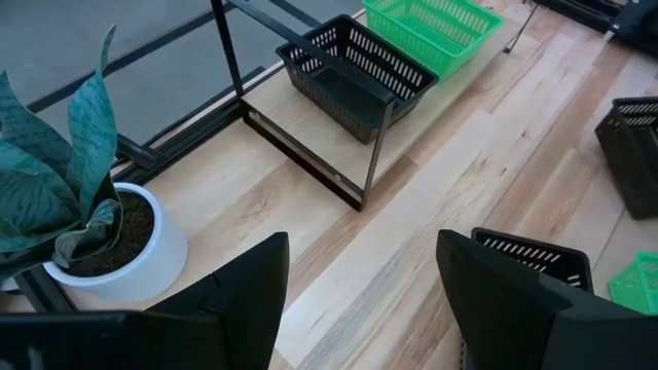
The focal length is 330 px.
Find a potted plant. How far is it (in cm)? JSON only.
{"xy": [110, 246], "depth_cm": 27.6}
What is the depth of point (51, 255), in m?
0.223
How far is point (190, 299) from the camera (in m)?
0.063
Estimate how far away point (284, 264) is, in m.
0.095
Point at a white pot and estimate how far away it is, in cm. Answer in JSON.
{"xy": [142, 279], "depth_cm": 29.4}
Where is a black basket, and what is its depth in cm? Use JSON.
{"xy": [627, 134], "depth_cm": 40.7}
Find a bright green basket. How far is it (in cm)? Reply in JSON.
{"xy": [439, 30], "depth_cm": 50.2}
